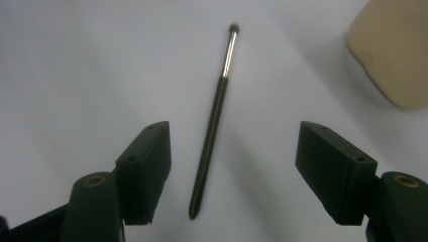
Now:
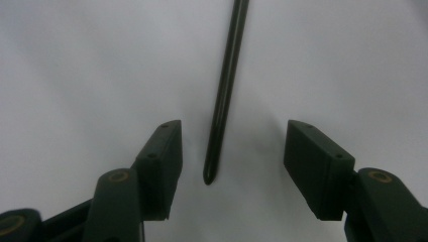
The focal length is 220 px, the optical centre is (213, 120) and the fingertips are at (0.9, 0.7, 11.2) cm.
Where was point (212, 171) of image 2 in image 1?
[196, 208]
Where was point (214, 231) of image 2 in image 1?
out of view
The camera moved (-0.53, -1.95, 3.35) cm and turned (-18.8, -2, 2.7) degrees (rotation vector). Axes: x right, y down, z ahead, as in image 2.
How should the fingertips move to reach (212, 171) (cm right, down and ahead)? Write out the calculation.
Same point in image 1: (196, 208)
Lens distortion: small
Corrected for the turn = (196, 208) rotated by (18.8, 2, -2.7) degrees = (207, 132)
Shift in y = 132 − 171 = -39 px
Pixels from centre = 132 − 120 = 12 px
Depth = (focal length × move down − pixels from centre × move ahead) ÷ shift = (220 × (-1.95) − 12 × 3.35) ÷ (-39) = (-429 − 40.2) ÷ (-39) = -469.2 ÷ (-39) = 12.0 cm
Right of the camera = (x − centre x) × depth ÷ focal length = (212 − 213) × 12.0 ÷ 220 = -0.1 cm
Down from the camera = (y − centre y) × depth ÷ focal length = (171 − 120) × 12.0 ÷ 220 = 2.8 cm
From the fingertips = (right, down, depth) − fingertips = (-0.1, 2.8, 12.0) − (0.9, 0.7, 11.2) = (-1.0, 2.1, 0.8) cm
Between the fingers? no
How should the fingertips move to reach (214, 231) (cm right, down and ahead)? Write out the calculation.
Same point in image 1: out of view, so can't triangulate
Estimated depth ≈ 12.3 cm
Right of the camera = (x − centre x) × depth ÷ focal length = (214 − 213) × 12.3 ÷ 220 = 0.1 cm
Down from the camera = (y − centre y) × depth ÷ focal length = (231 − 120) × 12.3 ÷ 220 = 6.2 cm
From the fingertips = (right, down, depth) − fingertips = (0.1, 6.2, 12.3) − (0.9, 0.7, 11.2) = (-0.8, 5.5, 1.1) cm
Between the fingers? no
